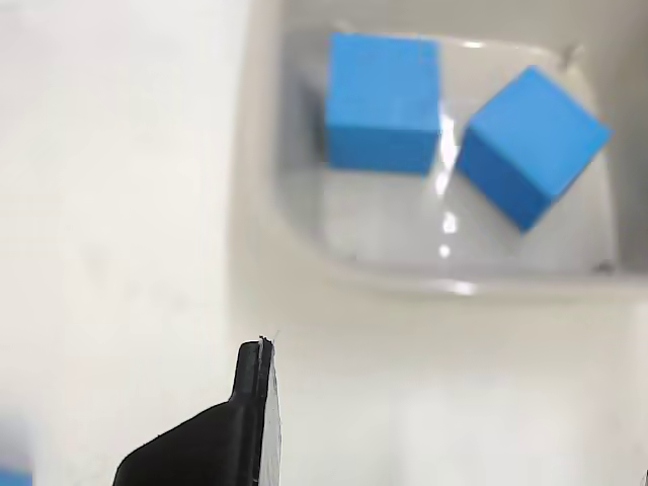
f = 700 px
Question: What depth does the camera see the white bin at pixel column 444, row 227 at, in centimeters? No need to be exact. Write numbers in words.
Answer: thirty-three centimetres

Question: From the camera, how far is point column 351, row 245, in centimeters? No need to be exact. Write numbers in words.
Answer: thirty-two centimetres

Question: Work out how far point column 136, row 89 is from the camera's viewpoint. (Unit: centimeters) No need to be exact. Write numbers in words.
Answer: thirty-five centimetres

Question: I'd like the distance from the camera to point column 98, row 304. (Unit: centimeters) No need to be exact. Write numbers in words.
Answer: thirty-two centimetres

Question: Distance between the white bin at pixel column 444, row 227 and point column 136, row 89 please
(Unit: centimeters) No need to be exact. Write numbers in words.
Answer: eighteen centimetres

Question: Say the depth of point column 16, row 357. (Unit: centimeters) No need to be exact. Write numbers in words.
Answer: thirty centimetres

